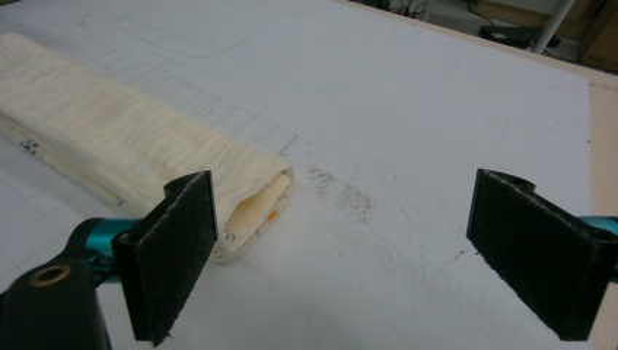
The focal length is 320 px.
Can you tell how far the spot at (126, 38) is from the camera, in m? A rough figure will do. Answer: 0.33
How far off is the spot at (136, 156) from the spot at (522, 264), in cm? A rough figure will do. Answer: 19
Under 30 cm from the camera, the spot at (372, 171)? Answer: Yes
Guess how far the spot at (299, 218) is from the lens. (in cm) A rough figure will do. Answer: 19
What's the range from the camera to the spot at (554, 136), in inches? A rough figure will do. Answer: 10
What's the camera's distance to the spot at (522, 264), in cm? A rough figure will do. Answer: 8
